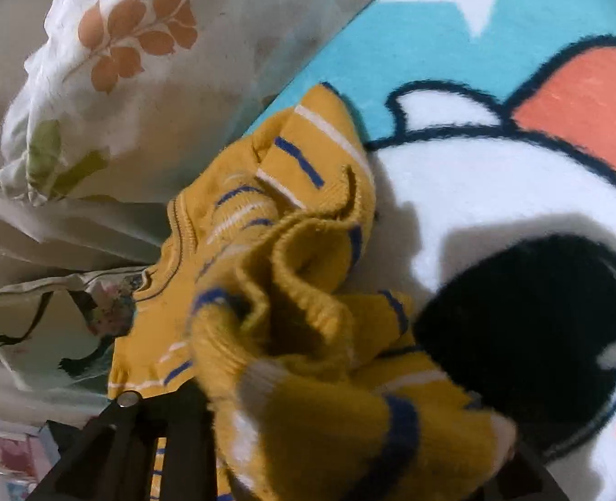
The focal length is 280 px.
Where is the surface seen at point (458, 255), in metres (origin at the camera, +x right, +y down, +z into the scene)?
(0.059, 0.002, 0.097)

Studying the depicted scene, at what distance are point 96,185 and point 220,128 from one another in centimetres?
12.6

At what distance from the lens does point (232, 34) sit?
0.448ft

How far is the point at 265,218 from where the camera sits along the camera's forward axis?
0.126 m

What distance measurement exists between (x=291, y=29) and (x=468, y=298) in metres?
0.194

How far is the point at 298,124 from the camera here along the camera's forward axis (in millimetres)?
143

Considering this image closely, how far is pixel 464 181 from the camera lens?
9.9cm

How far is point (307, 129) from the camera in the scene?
0.138m

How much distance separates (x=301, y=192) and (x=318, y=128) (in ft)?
0.114

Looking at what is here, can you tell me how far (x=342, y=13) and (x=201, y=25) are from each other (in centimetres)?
10.2

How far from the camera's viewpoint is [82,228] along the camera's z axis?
0.263 m

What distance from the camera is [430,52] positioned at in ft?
0.371

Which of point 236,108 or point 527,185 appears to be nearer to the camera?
point 527,185

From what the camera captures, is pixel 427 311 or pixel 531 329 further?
pixel 427 311

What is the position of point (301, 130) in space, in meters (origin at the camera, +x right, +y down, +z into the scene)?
(-0.003, -0.065, 0.141)

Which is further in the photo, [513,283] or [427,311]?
[427,311]

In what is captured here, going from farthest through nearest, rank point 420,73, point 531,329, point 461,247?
point 420,73, point 461,247, point 531,329

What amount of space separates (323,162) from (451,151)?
6.0 cm

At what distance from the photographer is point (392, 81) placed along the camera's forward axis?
130mm

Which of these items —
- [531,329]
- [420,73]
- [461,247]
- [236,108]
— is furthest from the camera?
[236,108]

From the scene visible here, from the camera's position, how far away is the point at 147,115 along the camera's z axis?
0.160m

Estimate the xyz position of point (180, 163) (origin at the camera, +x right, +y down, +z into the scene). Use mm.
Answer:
(-112, -77, 220)

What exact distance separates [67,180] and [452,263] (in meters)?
0.277
